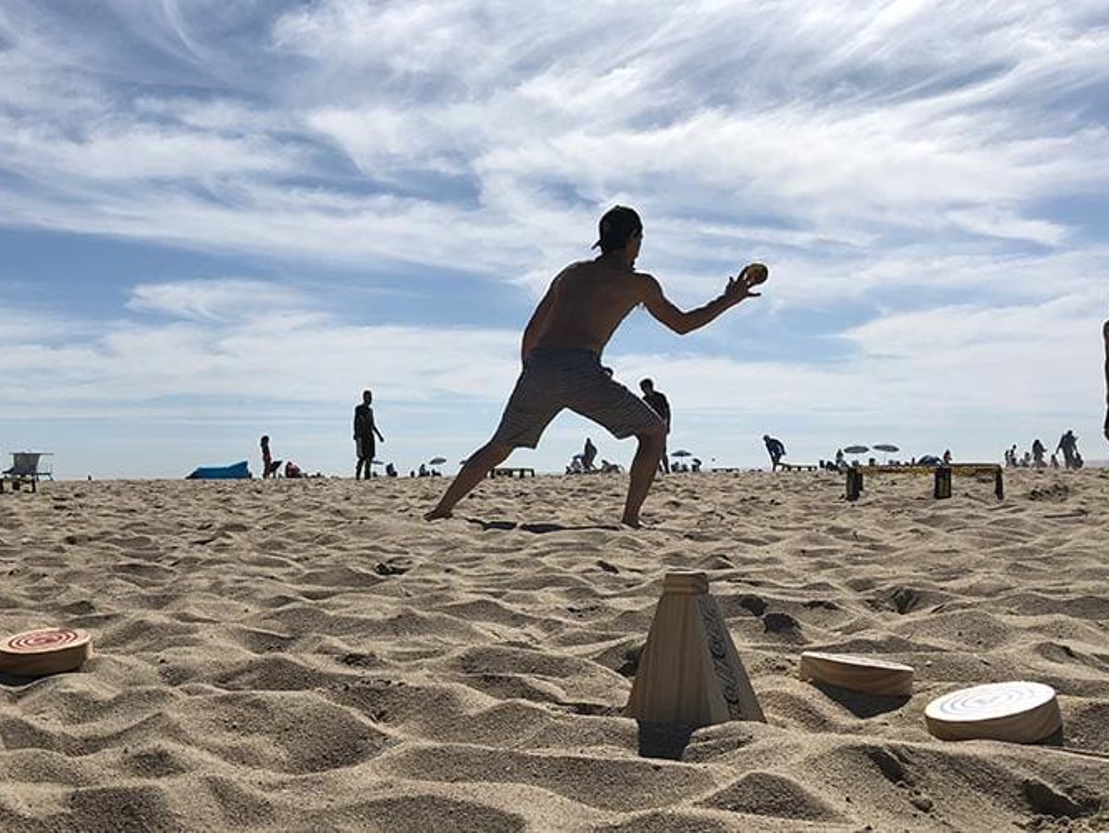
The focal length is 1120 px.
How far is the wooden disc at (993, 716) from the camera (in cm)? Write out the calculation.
Endpoints: (924, 712), (1062, 712)
True span ≈ 26.7 cm
Span in the image = 1062 − 924 = 138 px
Distance = focal length × true span ÷ span in the image = 1120 × 26.7 ÷ 138 = 216.7 cm
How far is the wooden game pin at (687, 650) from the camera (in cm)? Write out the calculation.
Endpoints: (695, 570), (695, 730)
True span ≈ 32.7 cm
Span in the image = 730 − 570 = 160 px
Distance = focal length × true span ÷ span in the image = 1120 × 32.7 ÷ 160 = 228.9 cm
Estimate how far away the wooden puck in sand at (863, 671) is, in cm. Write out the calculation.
Endpoints: (798, 664), (914, 683)
True span ≈ 26.3 cm
Span in the image = √((914 − 798)² + (683 − 664)²) = 118 px
Distance = focal length × true span ÷ span in the image = 1120 × 26.3 ÷ 118 = 249.6 cm
